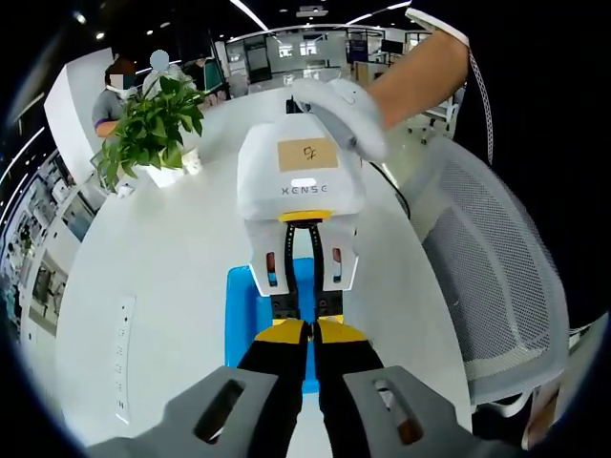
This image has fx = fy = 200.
Could you tell me how far apart the spot at 410,228 and the spot at 460,322 really are in cm?
=> Roughly 19.3 cm.
For the spot at 408,222 and the spot at 460,322, whose distance to the camera is larger?
=> The spot at 408,222.
Is the spot at 410,228 nearer the camera than the spot at 449,283, or is it the reverse?
=> The spot at 449,283.
Depth-wise, how much farther is the spot at 156,195 than the spot at 373,112 in cm?
=> Roughly 43.0 cm.
